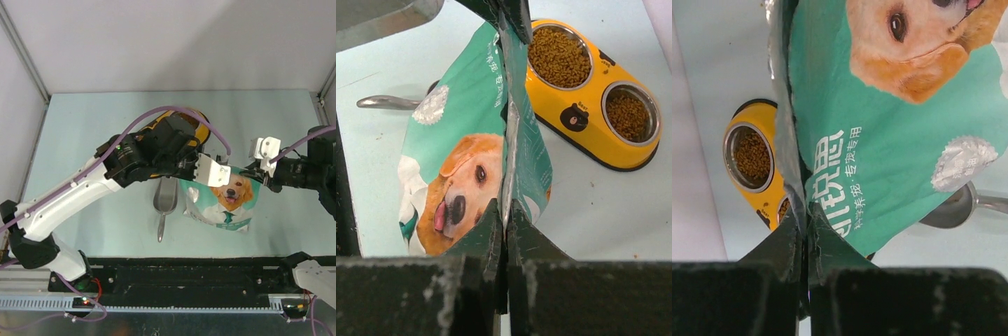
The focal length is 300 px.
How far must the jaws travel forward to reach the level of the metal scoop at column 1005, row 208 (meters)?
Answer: I'd say 0.102 meters.
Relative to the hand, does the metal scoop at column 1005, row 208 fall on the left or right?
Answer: My answer: right.
